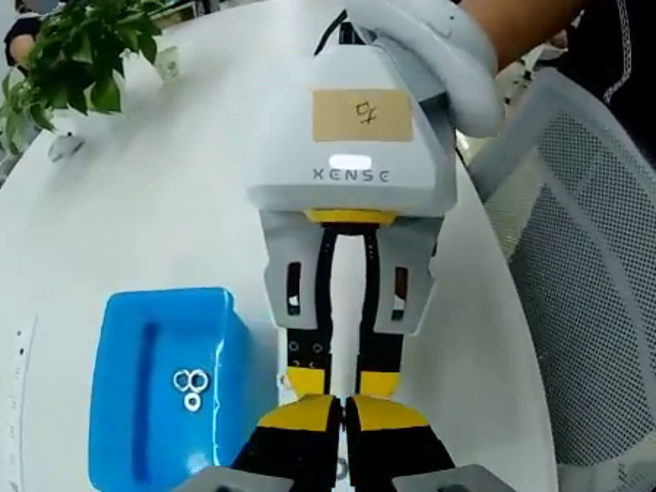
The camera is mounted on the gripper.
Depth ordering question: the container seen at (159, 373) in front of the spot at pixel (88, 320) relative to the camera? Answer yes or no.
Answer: yes
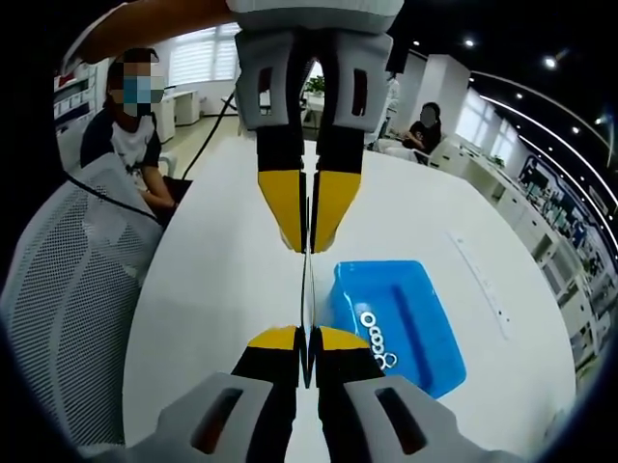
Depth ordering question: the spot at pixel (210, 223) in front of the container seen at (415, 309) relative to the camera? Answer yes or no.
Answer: no
